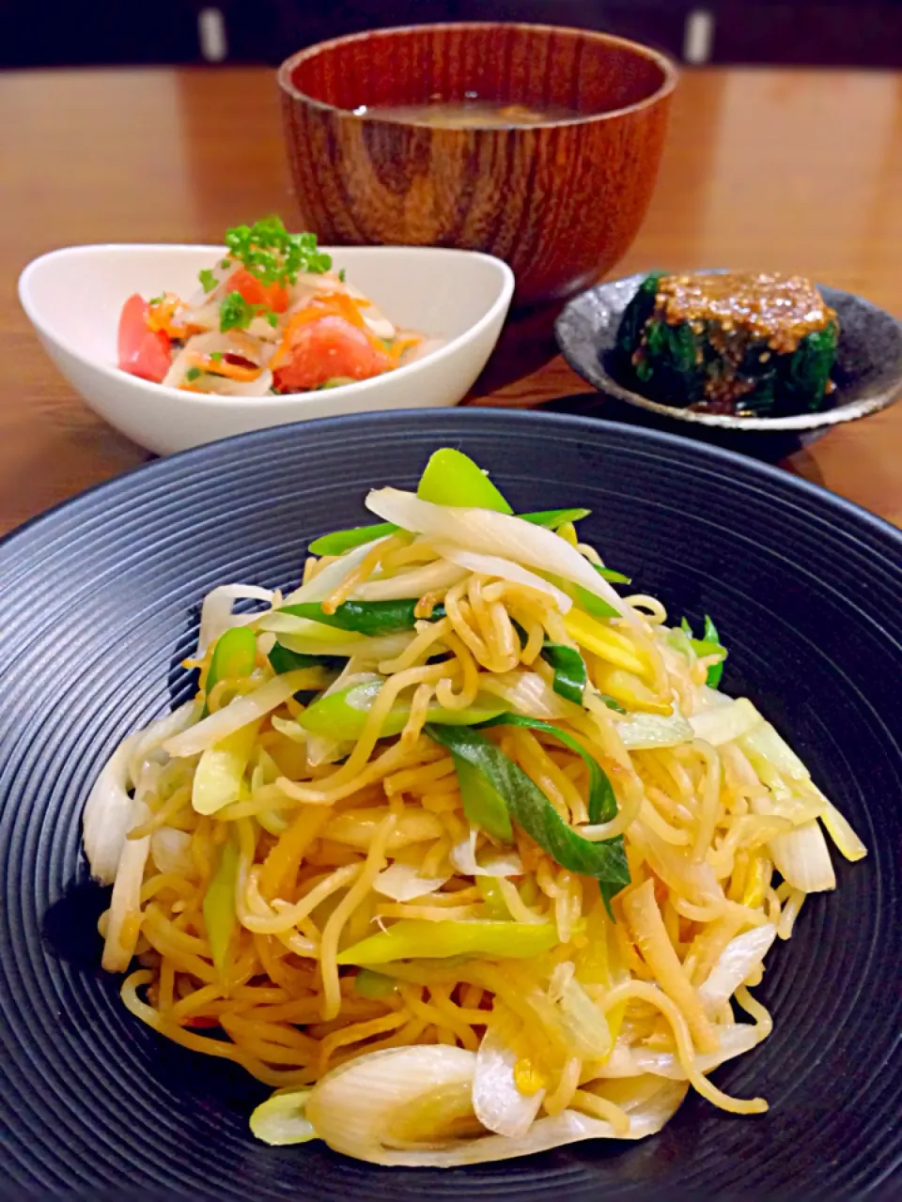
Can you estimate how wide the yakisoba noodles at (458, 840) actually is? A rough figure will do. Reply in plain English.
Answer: Best guess: 159 mm.
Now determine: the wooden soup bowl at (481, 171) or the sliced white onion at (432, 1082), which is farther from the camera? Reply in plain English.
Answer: The wooden soup bowl is deeper.
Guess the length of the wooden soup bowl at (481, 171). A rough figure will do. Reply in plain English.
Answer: 117 mm end to end.
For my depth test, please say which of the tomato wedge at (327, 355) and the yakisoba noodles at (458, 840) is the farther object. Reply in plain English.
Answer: The more distant is the tomato wedge.
